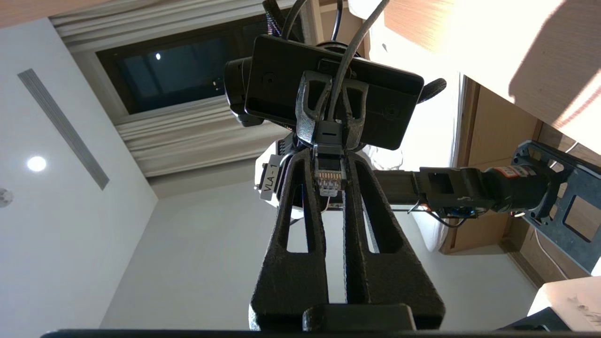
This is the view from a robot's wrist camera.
> Give an estimate of the distance between the surface at 184,111 and the surface at 110,264. Give it in m.
1.61 m
> Please compare the surface at 128,231 and the surface at 506,29 and say which is nearer to the camera.
The surface at 506,29
> How much is the distance from the surface at 574,21 to the surface at 128,231 in m?
3.40 m
> Looking at this photo, what's the depth of the surface at 504,63 in m?
0.52 m
> Let me know the depth of the surface at 96,289. Give it in m.
2.45 m
> What's the range from the camera to the surface at 574,21 in m?
0.37 m
> I'd like the distance from the camera to the surface at 110,264. Give it in m.
2.67 m
> From where this photo was taken, how far away is the surface at 184,111 in m?
3.22 m
